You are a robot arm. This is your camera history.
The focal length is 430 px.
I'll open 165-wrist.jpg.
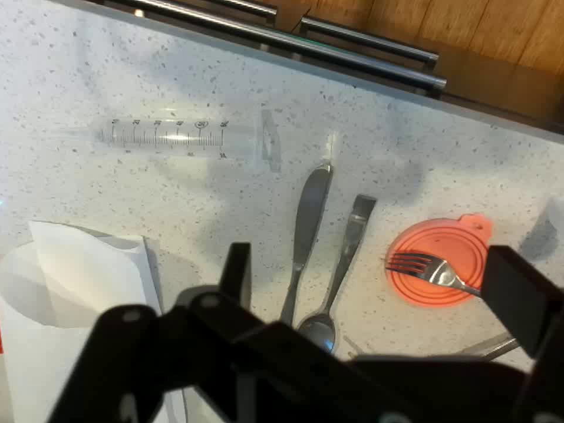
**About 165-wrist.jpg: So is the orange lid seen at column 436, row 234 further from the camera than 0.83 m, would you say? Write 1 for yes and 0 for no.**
0

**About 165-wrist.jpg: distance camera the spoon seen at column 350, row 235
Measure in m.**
0.387

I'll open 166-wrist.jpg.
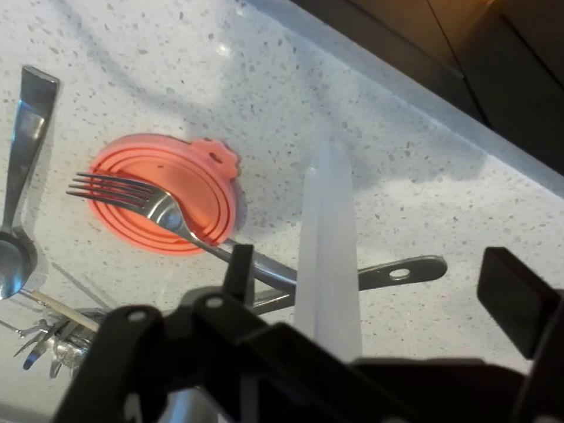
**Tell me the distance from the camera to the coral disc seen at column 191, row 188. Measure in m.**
0.262

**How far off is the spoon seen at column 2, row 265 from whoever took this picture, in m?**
0.299

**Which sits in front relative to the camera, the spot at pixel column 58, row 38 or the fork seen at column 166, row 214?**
spot at pixel column 58, row 38

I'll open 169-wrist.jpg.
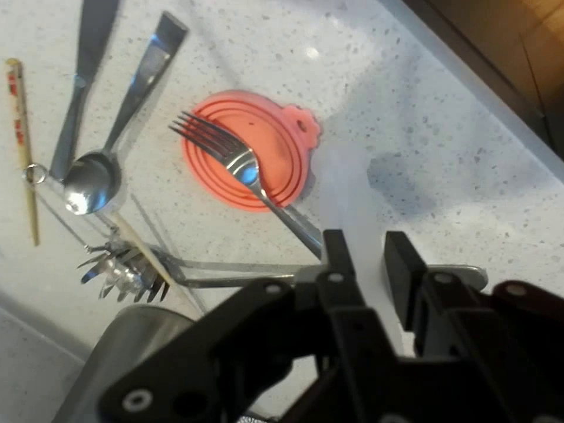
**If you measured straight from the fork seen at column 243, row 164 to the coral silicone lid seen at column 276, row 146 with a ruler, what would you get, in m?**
0.026

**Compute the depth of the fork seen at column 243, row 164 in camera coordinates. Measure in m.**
0.298

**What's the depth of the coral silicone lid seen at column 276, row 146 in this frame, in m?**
0.288

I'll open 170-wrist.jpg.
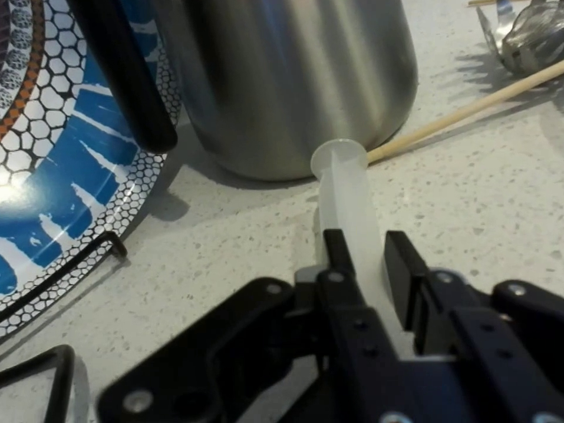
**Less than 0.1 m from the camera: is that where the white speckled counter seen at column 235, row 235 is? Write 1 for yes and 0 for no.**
0

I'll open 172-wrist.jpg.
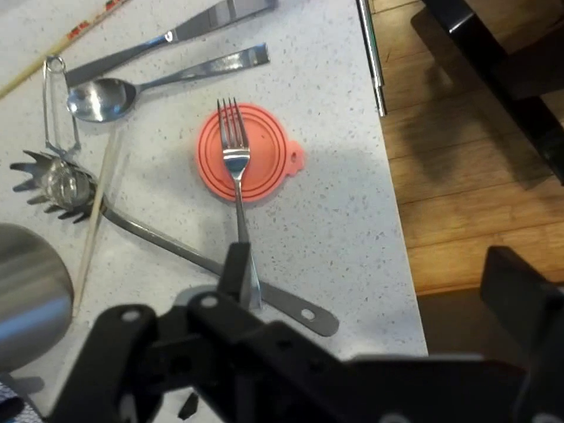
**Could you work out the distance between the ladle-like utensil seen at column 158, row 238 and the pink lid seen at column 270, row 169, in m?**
0.140

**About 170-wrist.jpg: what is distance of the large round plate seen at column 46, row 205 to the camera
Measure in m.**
0.265

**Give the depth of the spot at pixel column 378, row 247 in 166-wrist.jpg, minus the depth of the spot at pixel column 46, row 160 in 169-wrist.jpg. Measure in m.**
-0.089

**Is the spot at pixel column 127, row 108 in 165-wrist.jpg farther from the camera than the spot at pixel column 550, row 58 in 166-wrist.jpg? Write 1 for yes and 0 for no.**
0

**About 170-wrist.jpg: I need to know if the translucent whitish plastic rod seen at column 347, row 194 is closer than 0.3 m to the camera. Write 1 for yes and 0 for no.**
1

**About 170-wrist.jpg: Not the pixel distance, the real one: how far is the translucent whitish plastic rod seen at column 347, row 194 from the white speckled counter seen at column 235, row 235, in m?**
0.082

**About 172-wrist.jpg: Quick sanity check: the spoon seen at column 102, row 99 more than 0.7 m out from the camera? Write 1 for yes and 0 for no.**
0

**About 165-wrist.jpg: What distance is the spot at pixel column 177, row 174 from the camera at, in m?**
0.382

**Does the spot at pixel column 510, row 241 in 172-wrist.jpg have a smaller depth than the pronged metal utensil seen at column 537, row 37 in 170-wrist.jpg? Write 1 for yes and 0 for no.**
0

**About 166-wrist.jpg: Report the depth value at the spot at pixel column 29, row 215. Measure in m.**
0.298

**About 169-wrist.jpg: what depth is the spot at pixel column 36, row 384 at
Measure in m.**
0.592

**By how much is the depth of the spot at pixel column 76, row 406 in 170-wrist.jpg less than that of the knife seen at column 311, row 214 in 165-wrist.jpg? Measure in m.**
0.184

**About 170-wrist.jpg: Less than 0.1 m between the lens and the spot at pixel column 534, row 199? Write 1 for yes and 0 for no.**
0

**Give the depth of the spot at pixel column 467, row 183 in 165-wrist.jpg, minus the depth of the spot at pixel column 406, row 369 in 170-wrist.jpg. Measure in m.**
0.261

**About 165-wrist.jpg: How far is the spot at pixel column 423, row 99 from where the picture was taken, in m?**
0.332

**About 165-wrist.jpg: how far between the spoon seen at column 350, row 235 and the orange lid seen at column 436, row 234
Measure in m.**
0.074

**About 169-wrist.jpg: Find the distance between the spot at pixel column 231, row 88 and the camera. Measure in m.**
0.278

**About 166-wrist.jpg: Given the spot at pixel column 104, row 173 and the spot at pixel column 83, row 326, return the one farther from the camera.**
spot at pixel column 83, row 326

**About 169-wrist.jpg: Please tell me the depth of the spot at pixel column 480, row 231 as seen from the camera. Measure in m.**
0.287

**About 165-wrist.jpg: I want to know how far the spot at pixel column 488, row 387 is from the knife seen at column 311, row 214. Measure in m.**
0.296

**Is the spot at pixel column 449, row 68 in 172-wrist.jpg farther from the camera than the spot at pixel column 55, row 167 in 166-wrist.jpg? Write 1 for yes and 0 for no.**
1

